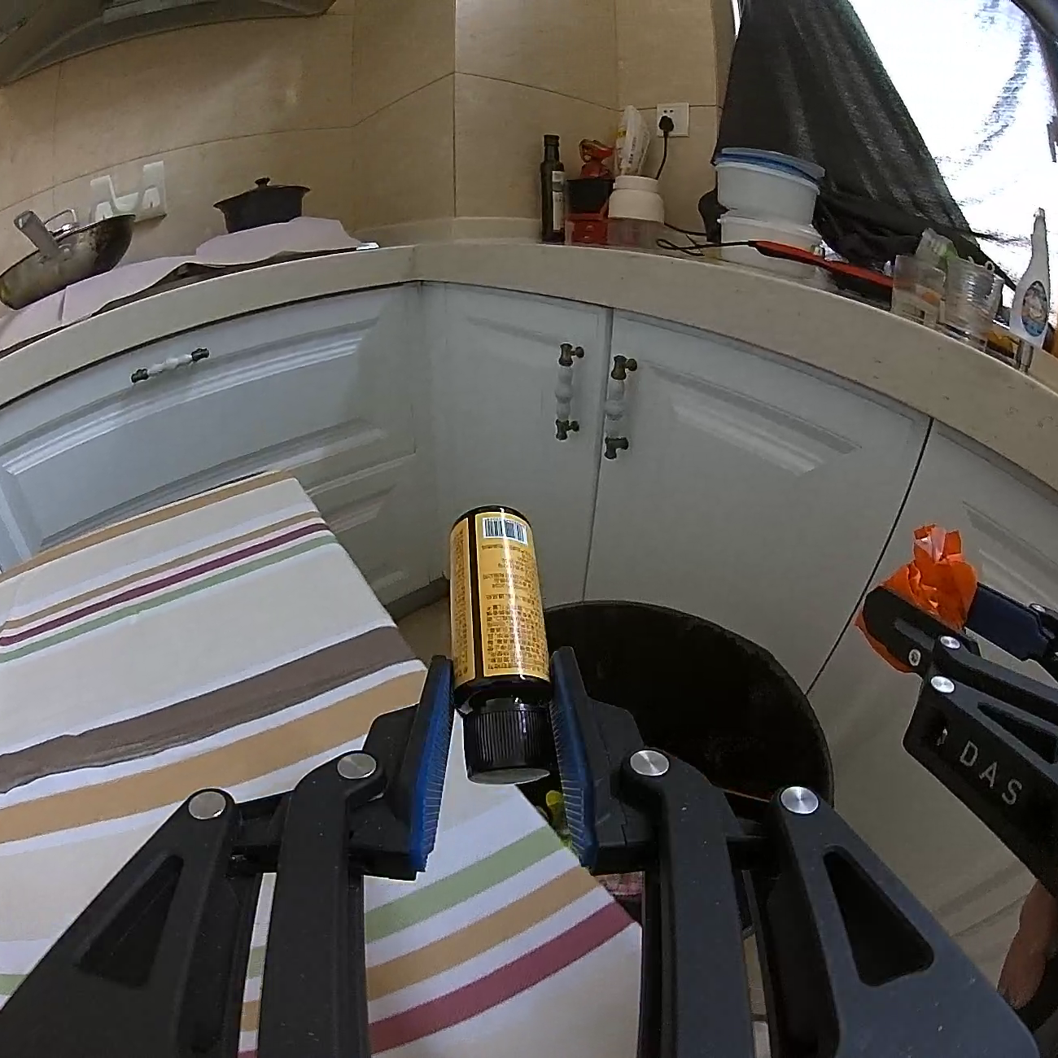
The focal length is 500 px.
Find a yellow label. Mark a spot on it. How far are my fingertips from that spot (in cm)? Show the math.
Where the fingertips would meet: pixel (500, 676), depth ~ 13.1 cm
Yellow label: pixel (499, 603), depth ~ 11.7 cm
Ahead = object depth - fingertip depth = 11.7 - 13.1 = -1.4 cm
Right of the fingertips ~ 0.0 cm
Down from the fingertips ~ -2.1 cm
Distance = sqrt(ahead**2 + right**2 + down**2) = sqrt((-1.4)**2 + 0.0**2 + (-2.1)**2) = 2.5 cm
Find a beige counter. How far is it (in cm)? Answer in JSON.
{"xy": [780, 310], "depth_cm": 31.1}
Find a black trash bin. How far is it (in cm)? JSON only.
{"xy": [739, 676], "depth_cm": 34.7}
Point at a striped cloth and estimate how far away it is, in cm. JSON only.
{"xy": [88, 692], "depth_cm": 20.7}
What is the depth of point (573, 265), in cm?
46.2
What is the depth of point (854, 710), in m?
0.396
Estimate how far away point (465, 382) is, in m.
0.746
